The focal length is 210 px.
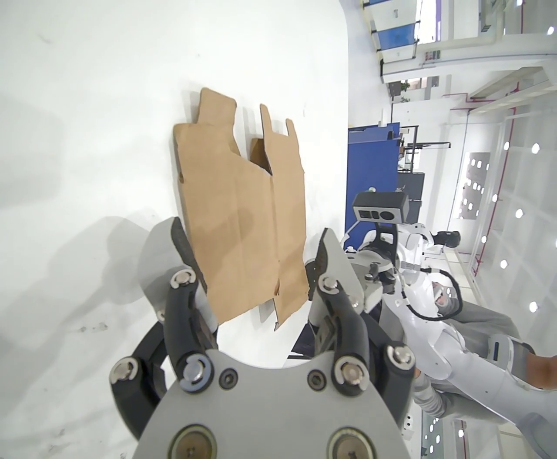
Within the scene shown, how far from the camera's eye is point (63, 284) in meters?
0.09

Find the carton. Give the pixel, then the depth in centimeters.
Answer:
[244,209], 16.9 centimeters

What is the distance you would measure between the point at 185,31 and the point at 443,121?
798.8cm

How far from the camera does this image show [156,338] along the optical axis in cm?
7.4

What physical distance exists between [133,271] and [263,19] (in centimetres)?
25.0

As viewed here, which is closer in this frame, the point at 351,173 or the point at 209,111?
the point at 209,111

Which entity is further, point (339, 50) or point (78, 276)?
point (339, 50)

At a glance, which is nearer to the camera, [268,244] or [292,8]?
[268,244]

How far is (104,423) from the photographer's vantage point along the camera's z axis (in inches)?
4.16

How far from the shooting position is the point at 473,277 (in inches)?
239.25

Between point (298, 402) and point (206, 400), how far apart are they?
0.03 meters

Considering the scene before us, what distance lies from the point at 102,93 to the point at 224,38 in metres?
0.11

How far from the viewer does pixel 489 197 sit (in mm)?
5445

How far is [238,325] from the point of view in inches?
8.30

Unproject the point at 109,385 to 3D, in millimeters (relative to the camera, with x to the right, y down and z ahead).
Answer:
(-90, 84, 108)

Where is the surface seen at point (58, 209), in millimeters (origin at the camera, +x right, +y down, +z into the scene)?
(-92, -11, 84)

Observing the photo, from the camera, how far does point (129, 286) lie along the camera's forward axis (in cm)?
11.5

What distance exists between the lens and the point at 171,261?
0.273ft
